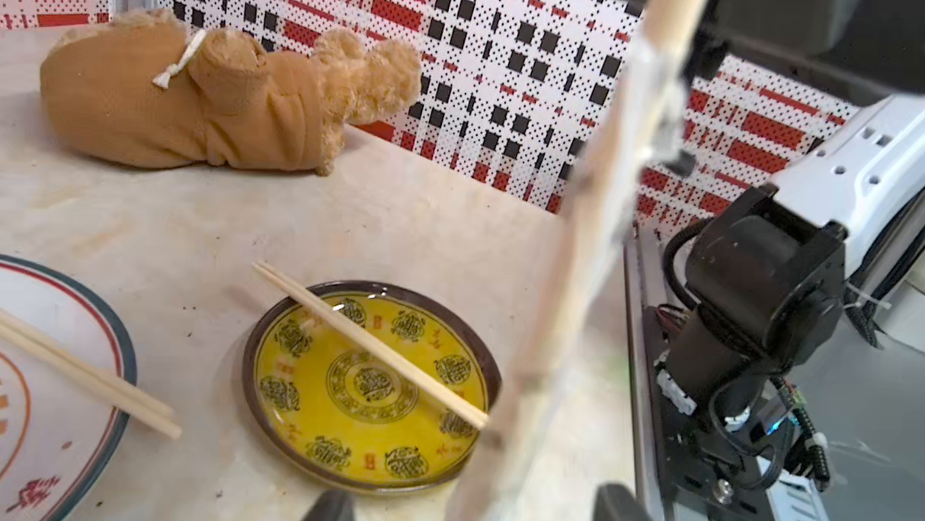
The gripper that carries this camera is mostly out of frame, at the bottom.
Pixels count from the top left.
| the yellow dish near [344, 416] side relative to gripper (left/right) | Left |
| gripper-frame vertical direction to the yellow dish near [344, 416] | Down |
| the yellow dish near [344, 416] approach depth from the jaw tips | 14 cm |
